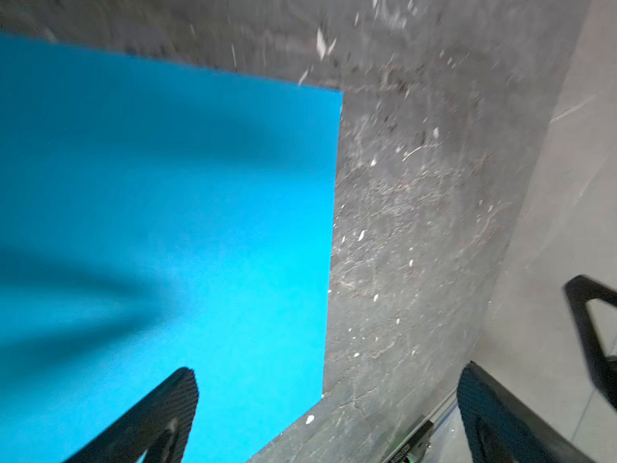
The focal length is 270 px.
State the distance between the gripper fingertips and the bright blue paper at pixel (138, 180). 9.1cm
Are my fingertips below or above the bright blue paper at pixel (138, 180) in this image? below
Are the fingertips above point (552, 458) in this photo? yes
